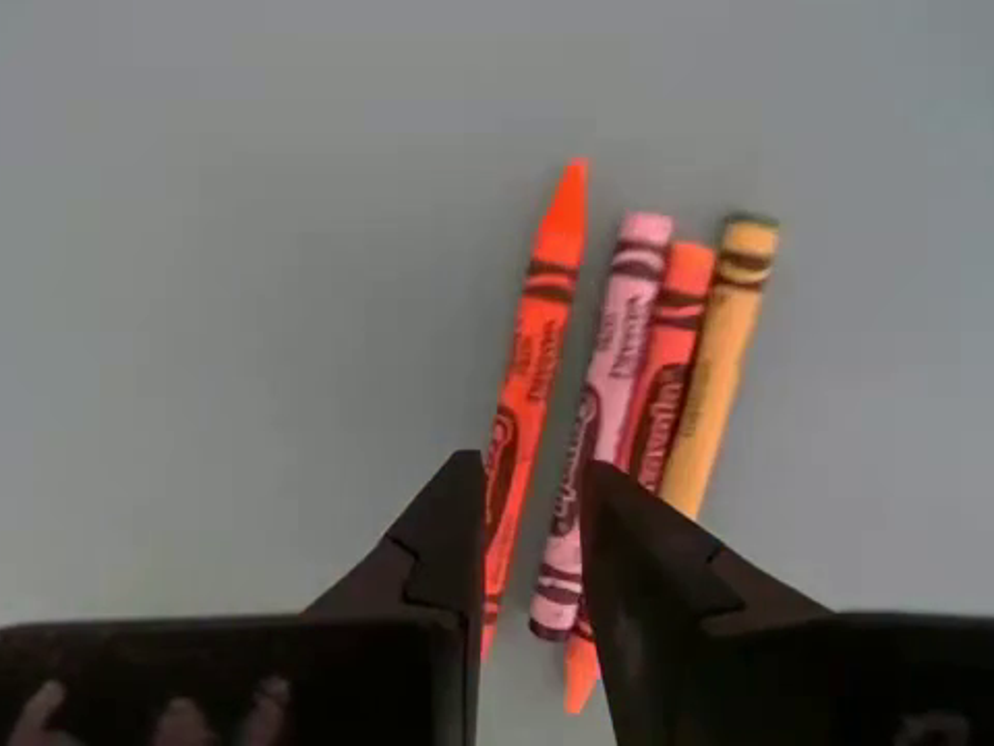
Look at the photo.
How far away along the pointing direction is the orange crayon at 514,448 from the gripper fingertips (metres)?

0.012 m.

